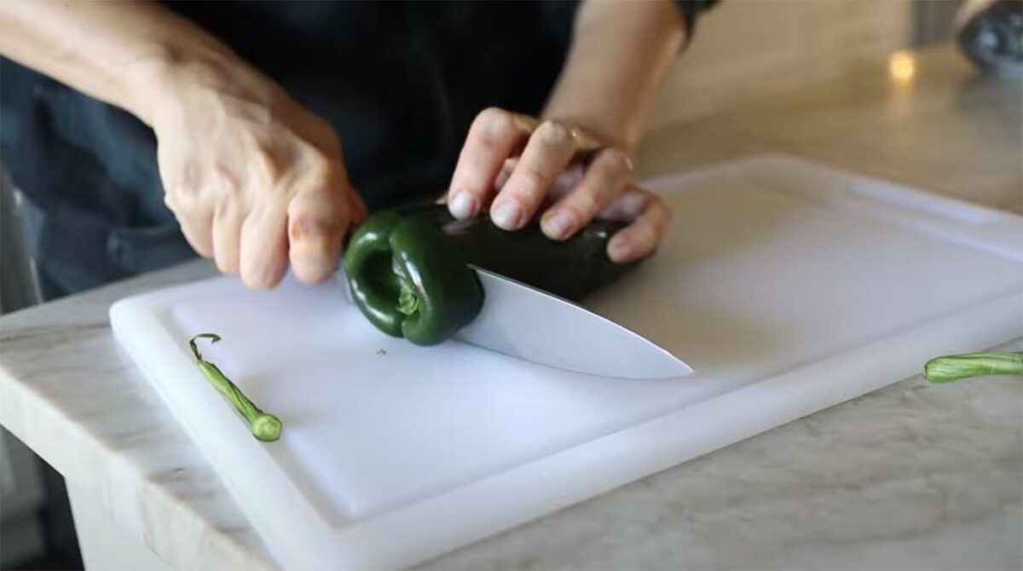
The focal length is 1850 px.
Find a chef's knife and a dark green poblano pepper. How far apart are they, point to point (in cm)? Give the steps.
Chef's knife: at (559, 334), depth ≈ 93.2 cm
Dark green poblano pepper: at (410, 279), depth ≈ 96.5 cm
Offset in the image plane ≈ 8.2 cm
Depth offset = 96.5 - 93.2 = 3.3 cm
Distance = √(offset in the image plane² + depth offset²) = √(8.2² + 3.3²) = 8.8 cm
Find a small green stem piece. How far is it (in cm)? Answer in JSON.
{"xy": [236, 396], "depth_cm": 91.1}
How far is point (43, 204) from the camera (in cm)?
125.1
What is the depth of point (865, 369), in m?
0.925
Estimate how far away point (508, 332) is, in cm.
95.3
